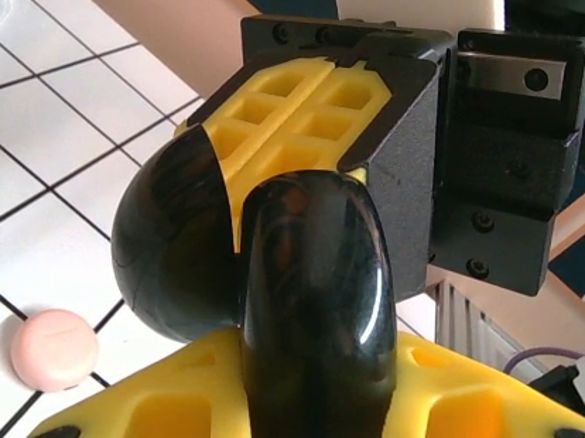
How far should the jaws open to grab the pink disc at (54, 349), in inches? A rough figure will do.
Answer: 2 in
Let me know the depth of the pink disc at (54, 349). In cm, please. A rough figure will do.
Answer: 32 cm
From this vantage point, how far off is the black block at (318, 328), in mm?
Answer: 64 mm
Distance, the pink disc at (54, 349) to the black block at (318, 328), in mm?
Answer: 311 mm
